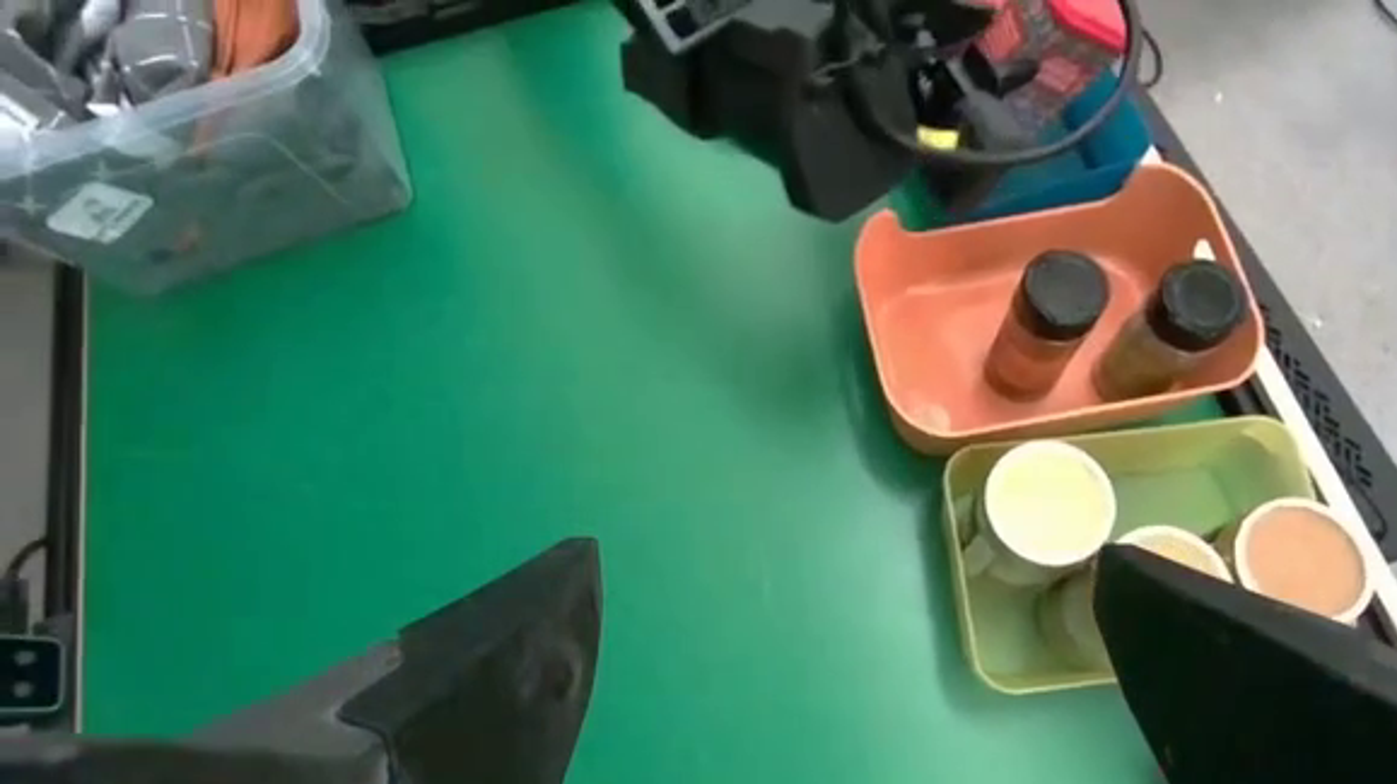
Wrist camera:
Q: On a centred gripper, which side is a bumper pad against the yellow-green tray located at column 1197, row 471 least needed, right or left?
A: Left
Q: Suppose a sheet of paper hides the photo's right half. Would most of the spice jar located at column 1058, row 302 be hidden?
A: Yes
